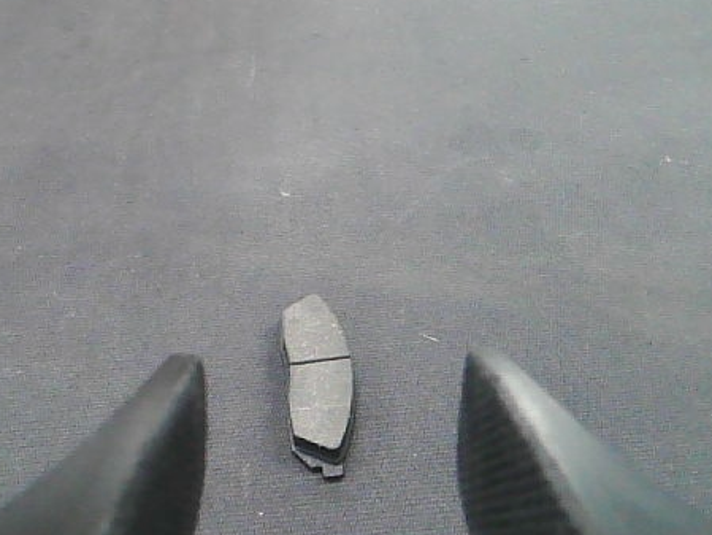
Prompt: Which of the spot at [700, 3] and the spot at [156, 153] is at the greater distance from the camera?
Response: spot at [700, 3]

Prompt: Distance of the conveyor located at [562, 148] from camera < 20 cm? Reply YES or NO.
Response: NO

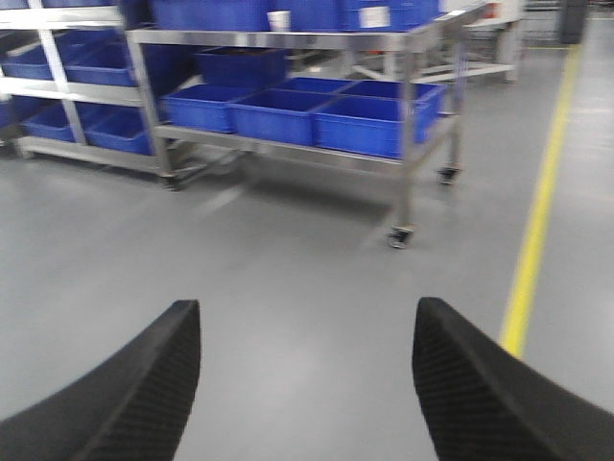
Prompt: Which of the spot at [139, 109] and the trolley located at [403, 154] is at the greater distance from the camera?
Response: spot at [139, 109]

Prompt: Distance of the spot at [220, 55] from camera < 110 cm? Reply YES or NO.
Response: NO

